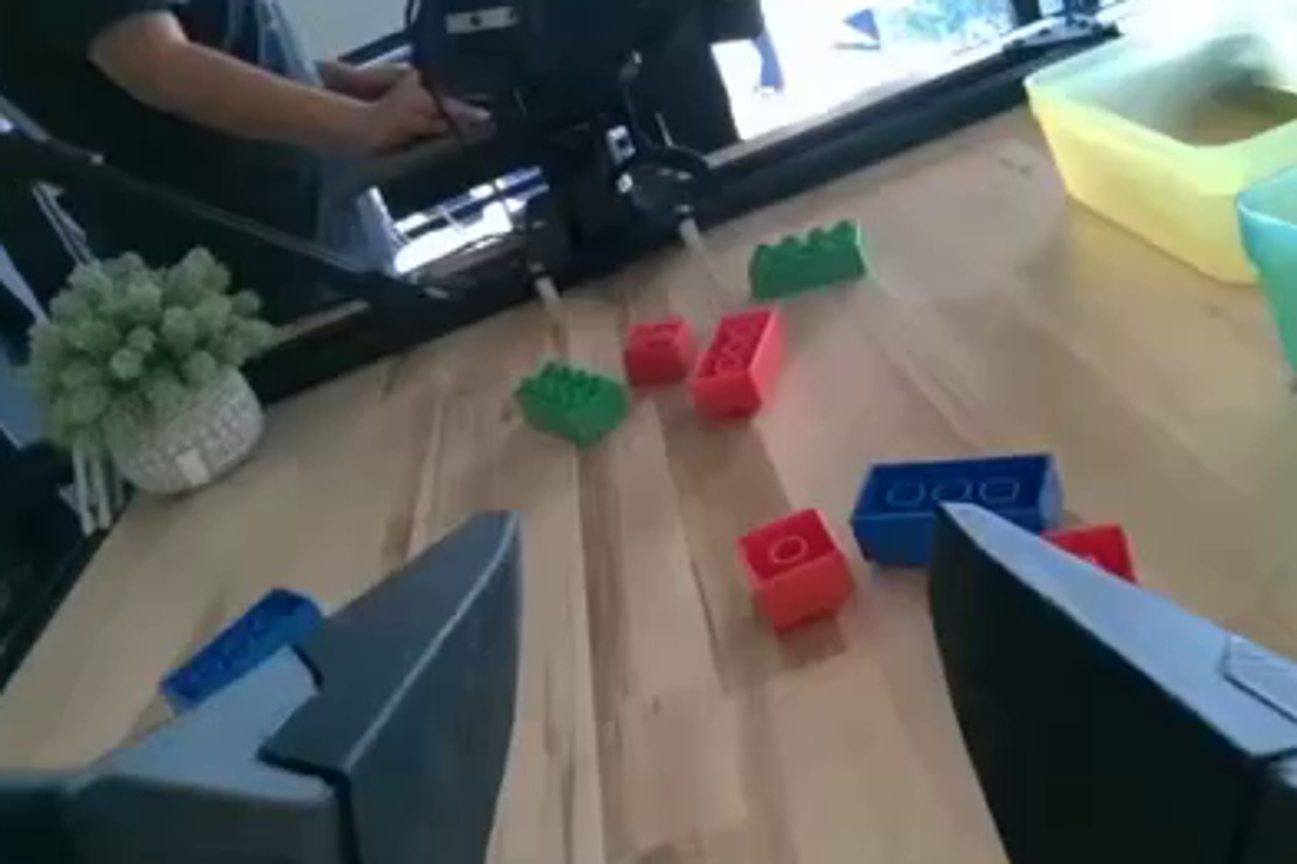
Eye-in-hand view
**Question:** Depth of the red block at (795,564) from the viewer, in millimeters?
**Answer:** That's 369 mm.

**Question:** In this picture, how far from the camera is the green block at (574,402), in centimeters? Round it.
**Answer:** 55 cm from the camera.

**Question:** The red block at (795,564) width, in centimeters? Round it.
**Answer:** 3 cm

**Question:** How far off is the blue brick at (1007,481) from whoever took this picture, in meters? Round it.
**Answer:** The camera is 0.36 m from the blue brick at (1007,481).

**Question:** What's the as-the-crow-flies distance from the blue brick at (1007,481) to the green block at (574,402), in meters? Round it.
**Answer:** They're about 0.25 m apart.

